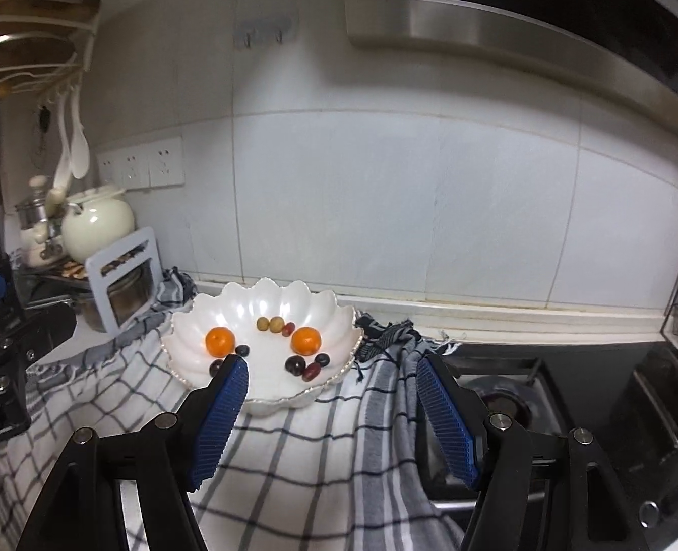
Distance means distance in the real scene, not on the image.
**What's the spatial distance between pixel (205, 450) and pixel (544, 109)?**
Approximately 57.6 cm.

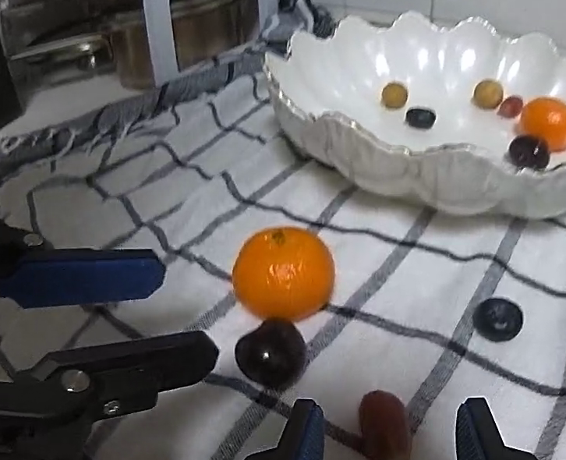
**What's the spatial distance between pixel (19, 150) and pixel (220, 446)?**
Approximately 37.0 cm.

